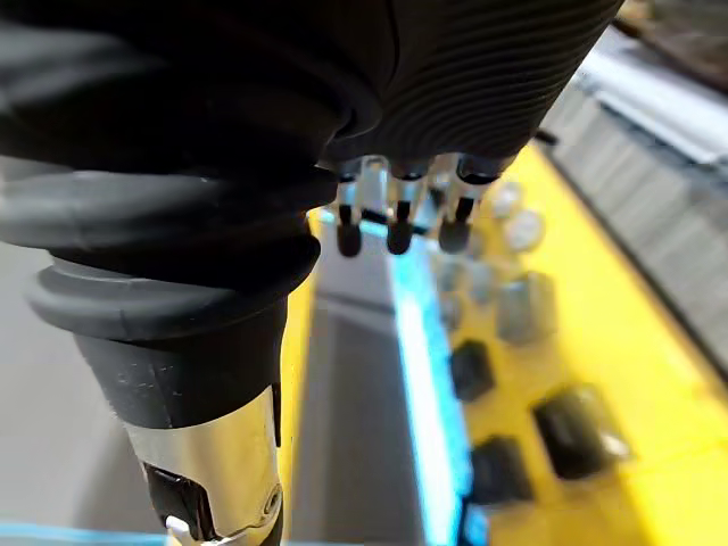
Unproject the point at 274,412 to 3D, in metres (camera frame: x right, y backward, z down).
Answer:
(-0.023, -0.100, 0.035)

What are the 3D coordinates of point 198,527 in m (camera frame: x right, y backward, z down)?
(-0.043, -0.096, 0.066)

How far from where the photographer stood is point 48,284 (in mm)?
60

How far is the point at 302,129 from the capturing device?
0.057 meters

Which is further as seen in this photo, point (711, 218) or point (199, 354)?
point (711, 218)

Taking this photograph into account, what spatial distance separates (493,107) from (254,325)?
2.65 inches

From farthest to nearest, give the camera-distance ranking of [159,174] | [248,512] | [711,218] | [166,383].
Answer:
1. [711,218]
2. [248,512]
3. [166,383]
4. [159,174]

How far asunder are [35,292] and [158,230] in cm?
2.9

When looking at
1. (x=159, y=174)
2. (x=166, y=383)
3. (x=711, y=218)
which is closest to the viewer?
(x=159, y=174)

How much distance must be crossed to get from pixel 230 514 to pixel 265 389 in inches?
1.65

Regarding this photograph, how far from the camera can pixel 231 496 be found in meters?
0.096

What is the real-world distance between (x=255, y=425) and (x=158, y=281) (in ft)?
0.159

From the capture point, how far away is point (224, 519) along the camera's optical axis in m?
0.099

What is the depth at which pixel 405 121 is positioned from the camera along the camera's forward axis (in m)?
0.076

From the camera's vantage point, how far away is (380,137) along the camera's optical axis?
0.082 metres

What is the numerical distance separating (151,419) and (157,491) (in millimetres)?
29

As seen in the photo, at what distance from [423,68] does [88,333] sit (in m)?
0.076

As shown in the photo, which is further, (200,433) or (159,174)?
(200,433)

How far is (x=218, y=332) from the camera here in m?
0.070

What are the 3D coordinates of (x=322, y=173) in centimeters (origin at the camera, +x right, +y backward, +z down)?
(-0.6, -6.6, -2.2)

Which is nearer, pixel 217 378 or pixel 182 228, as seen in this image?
pixel 182 228

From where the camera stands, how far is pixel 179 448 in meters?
0.082

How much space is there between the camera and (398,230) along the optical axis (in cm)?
15.9
